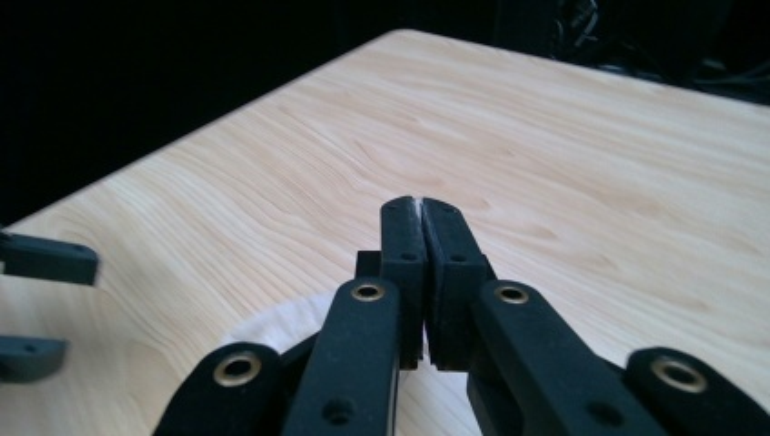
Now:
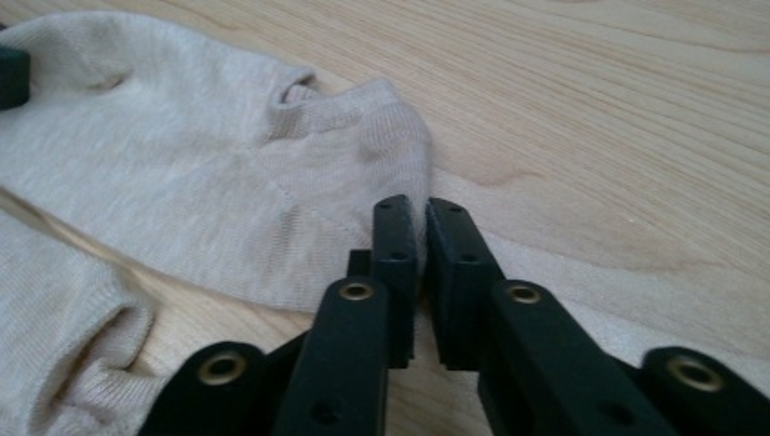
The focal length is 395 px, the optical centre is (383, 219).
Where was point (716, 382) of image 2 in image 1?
on the gripper
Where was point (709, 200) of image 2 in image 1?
out of view
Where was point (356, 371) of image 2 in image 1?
on the gripper
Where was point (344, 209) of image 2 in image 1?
out of view
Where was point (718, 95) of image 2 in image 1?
out of view
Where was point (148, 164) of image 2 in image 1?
out of view
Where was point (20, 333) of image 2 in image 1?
out of view
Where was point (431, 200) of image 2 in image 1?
on the gripper
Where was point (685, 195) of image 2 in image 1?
out of view
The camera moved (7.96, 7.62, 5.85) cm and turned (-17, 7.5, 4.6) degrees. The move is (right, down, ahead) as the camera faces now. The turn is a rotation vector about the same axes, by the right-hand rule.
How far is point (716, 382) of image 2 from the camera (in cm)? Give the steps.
Same point in image 1: it moves with the camera, so can't triangulate
Depth ≈ 5.5 cm
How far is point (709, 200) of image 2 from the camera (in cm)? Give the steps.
Same point in image 1: out of view, so can't triangulate
Depth ≈ 11.5 cm
